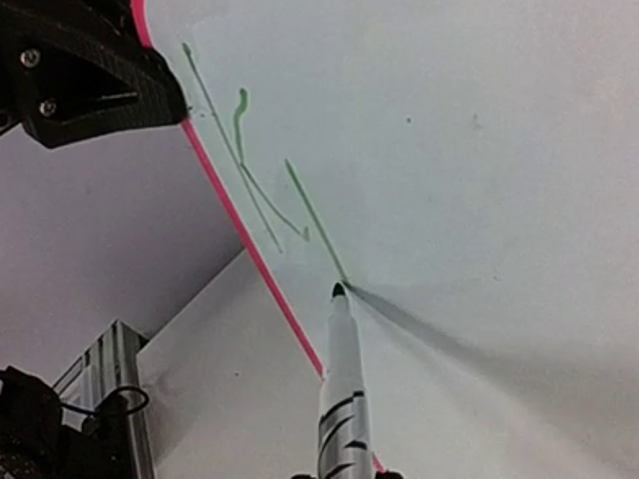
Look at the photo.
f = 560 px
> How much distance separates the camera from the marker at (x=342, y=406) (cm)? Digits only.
10.6
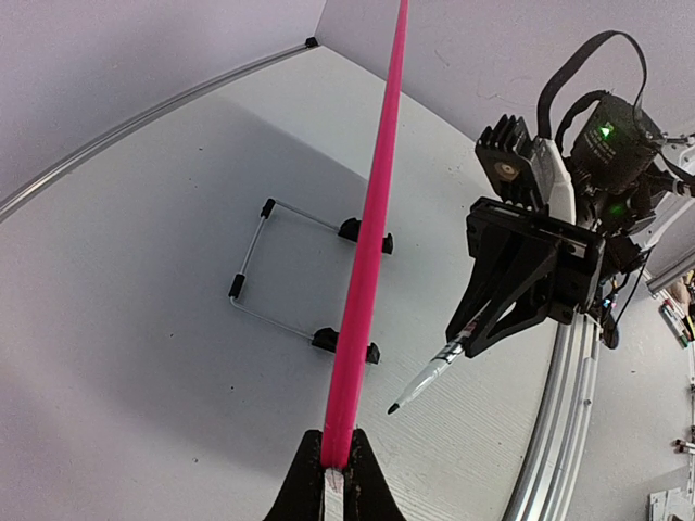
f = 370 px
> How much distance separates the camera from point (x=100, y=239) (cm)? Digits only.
37.3
